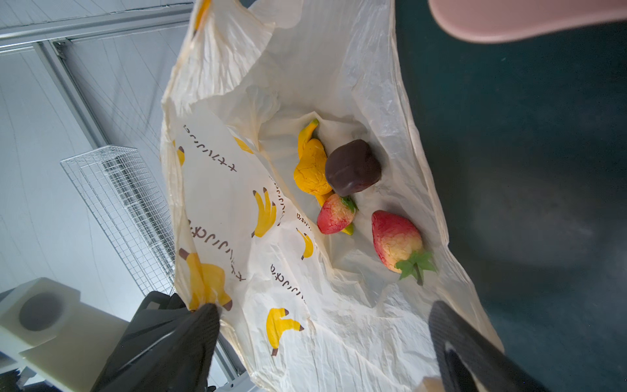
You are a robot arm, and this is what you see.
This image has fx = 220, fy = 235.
<question>Would a 10 inches advance of the TCP along its approach vector fall short of the dark brown fruit @ [353, 168]?</question>
<answer>No.</answer>
<question>The dark brown fruit @ [353, 168] — how much sideways and how much up or down to line up, in inches? Use a full sentence.</question>
<answer>The end effector points straight at the dark brown fruit @ [353, 168] after shifting 1.4 inches to the right and 0.0 inches up.</answer>
<question>What forward advance puts the fingertips level with the yellow lemon @ [311, 170], in inches? Use a full sentence.</question>
<answer>Depth-wise, along the approach, the yellow lemon @ [311, 170] lies in front of the fingers by 9.7 inches.</answer>
<question>Checking alignment with the yellow lemon @ [311, 170]: does the arm go left or right? Use a full sentence.</question>
<answer>The yellow lemon @ [311, 170] is positioned to the gripper's left.</answer>
